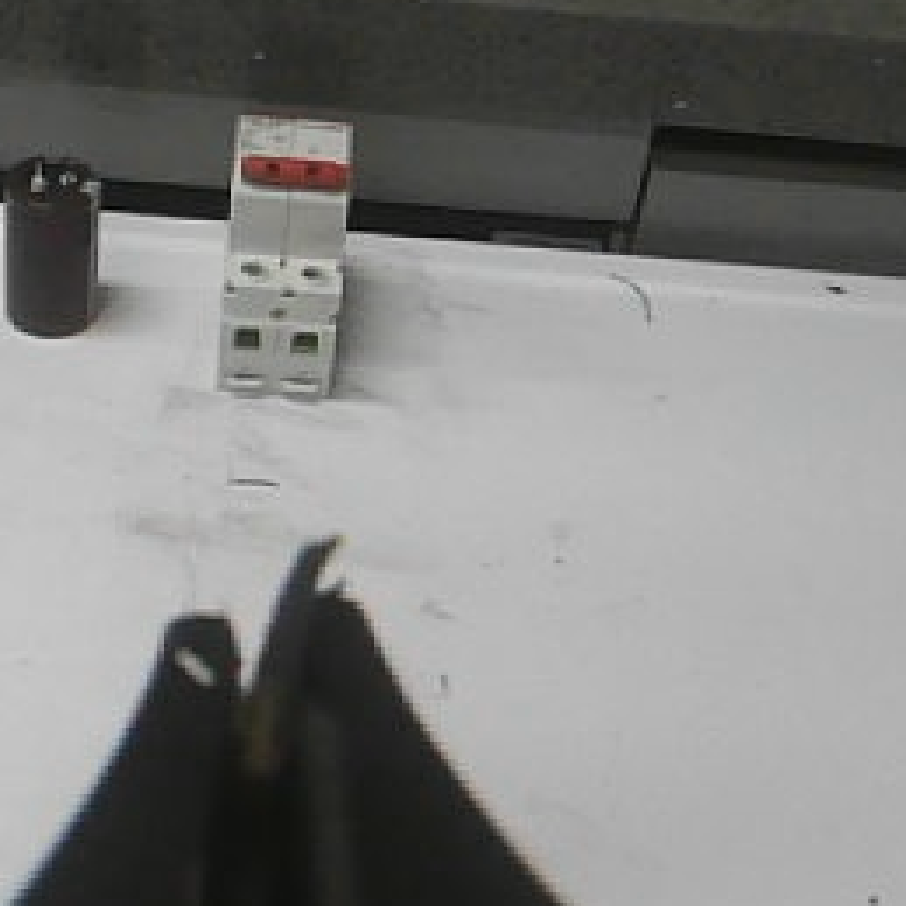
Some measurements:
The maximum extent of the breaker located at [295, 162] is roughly 0.08 metres.
